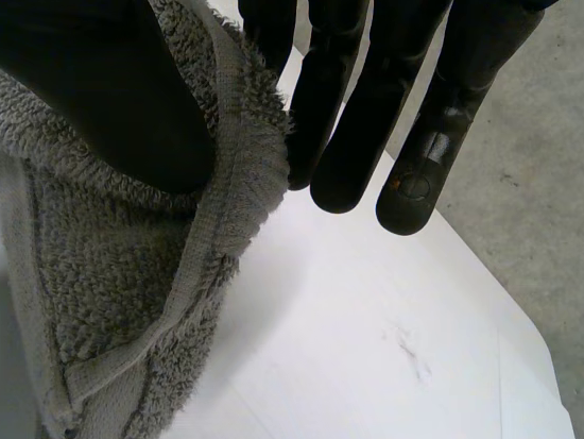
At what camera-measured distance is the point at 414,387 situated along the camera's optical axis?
11.93 inches

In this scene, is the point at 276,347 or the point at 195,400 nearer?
the point at 195,400

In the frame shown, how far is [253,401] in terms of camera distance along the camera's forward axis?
0.655ft

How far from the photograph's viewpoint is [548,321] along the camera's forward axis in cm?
65.5

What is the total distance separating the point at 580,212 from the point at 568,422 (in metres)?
0.281

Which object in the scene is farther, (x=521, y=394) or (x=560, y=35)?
(x=560, y=35)

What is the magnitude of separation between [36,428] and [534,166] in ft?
2.143

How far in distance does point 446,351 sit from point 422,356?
0.050 m

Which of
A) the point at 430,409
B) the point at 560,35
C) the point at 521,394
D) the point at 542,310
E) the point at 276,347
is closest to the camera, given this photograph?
the point at 276,347

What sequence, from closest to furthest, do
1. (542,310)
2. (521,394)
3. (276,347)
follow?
(276,347) → (521,394) → (542,310)

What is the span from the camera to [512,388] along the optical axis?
0.429 meters

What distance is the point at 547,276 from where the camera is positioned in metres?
0.638

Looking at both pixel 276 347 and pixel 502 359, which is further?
pixel 502 359

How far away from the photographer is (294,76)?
57.5cm

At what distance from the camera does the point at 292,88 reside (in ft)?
1.742

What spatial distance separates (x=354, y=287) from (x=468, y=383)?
14.1cm

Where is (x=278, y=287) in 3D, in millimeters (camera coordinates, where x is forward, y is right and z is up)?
(266, -9, -43)

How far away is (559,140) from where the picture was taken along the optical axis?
583mm

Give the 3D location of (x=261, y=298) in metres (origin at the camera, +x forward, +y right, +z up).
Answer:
(0.249, -0.018, -0.047)

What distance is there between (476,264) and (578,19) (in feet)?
1.126

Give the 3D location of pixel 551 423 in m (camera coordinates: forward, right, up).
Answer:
(0.445, 0.273, -0.214)

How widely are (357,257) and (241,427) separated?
20.5 cm

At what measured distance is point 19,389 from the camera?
0.460 ft
